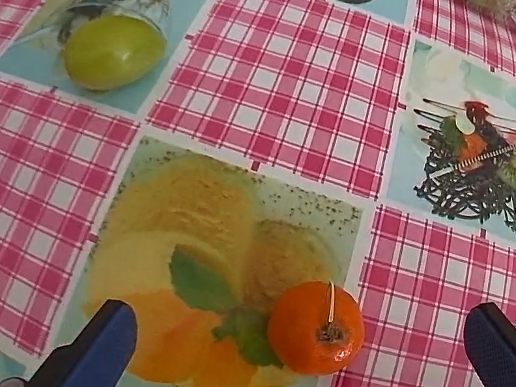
If a tape measure were stretched from the tangerine at [315, 331] to the green fruit at [108, 52], which way would it unroll in the image, left or right? -> left
A hand sweeping in sideways from the left side of the frame would come level with which one first, the tangerine at [315, 331] or the green fruit at [108, 52]? -> the green fruit
Counting pixel rows from the top of the image, which of the green fruit at [108, 52] or the tangerine at [315, 331] has the lower row index? -> the green fruit
If fog creeps into the image from the top edge, which of the tangerine at [315, 331] or the green fruit at [108, 52] is swallowed first? -> the green fruit
